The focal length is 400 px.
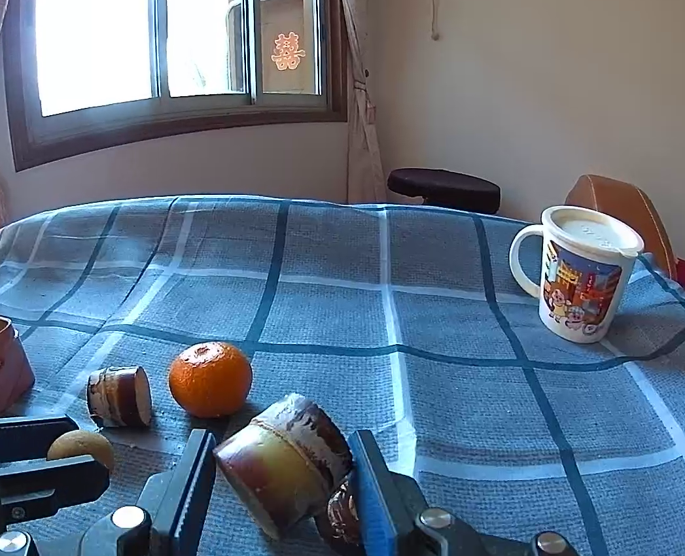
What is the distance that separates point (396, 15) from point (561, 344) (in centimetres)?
255.6

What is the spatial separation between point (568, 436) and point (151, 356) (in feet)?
0.94

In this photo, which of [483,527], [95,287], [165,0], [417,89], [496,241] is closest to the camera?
[483,527]

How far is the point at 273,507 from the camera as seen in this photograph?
0.292 feet

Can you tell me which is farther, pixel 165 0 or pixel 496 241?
pixel 165 0

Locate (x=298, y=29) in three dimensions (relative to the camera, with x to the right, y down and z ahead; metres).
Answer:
(-0.193, -1.498, 2.069)

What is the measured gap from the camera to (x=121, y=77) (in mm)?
1199

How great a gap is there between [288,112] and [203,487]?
201.8 centimetres

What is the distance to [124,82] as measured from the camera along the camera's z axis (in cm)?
121.9

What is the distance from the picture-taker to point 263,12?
1.80m

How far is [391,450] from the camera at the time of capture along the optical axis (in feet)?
0.64

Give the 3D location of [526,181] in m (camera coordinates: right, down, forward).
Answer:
(1.096, -0.592, 2.165)

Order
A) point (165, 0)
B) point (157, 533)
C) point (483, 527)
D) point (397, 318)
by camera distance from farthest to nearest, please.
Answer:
point (165, 0) → point (397, 318) → point (483, 527) → point (157, 533)

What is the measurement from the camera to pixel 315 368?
0.853ft

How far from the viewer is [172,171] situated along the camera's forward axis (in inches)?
55.38

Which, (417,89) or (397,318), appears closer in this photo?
(397,318)

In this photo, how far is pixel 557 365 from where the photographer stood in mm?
282

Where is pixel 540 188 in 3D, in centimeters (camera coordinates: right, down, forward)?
(117.0, -55.5, 213.0)

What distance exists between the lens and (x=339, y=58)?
2119 millimetres

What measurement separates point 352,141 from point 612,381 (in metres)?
2.28

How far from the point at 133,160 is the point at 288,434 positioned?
1431 millimetres

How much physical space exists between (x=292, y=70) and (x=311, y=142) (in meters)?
0.48

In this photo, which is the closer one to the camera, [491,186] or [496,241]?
[496,241]
